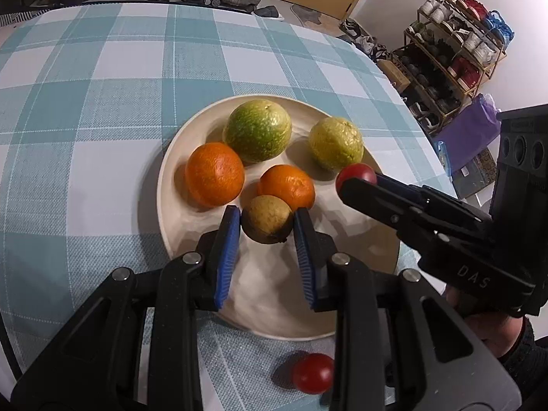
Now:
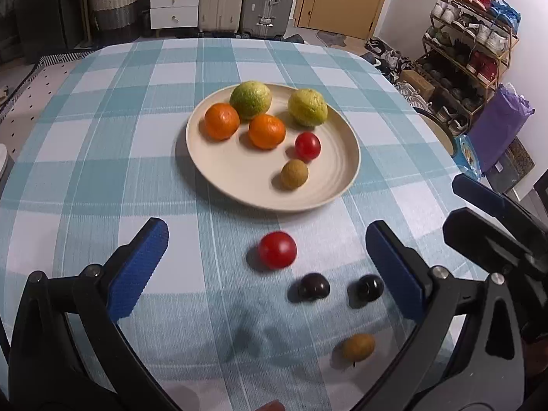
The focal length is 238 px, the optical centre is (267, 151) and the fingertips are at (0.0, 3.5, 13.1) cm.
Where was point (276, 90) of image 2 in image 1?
[290, 109]
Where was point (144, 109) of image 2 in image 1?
[82, 129]
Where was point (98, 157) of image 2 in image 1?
[21, 229]
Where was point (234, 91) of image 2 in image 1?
[235, 117]
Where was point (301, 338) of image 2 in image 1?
out of view
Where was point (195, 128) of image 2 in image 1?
[170, 183]
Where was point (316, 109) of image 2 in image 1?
[354, 156]
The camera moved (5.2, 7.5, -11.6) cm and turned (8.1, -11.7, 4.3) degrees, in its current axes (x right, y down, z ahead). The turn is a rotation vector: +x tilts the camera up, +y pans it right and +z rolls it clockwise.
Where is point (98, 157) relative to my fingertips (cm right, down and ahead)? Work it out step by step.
In image 1: (21, 229)
Lens distortion: too large to triangulate
Estimated depth ≈ 22.7 cm
Right of the camera ≈ -19.8 cm
Down from the camera ≈ 0.7 cm
From the fingertips = (right, down, depth) - fingertips = (-19.8, 0.7, 22.7) - (0.0, 3.5, 13.1) = (-19.8, -2.8, 9.6) cm
Would closing now pinch that exact spot? no
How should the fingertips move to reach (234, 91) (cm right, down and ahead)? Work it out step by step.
In image 1: (235, 117)
Lens distortion: small
Corrected for the turn = (235, 117) rotated by (-8.1, 11.7, -4.3) degrees = (283, 152)
Parallax in y = 152 - 91 = 61 px
Pixels from centre = 152 - 151 = 1 px
Depth = (focal length * move down - pixels from centre * move ahead) / parallax = (238 * 7.5 - 1 * (-11.6)) / 61 = (1785 - (-11.6)) / 61 = 1796.6 / 61 = 29.5 cm
Right of the camera ≈ -4.1 cm
Down from the camera ≈ -7.7 cm
From the fingertips = (right, down, depth) - fingertips = (-4.1, -7.7, 29.5) - (0.0, 3.5, 13.1) = (-4.1, -11.2, 16.4) cm
Would closing now pinch that exact spot? no
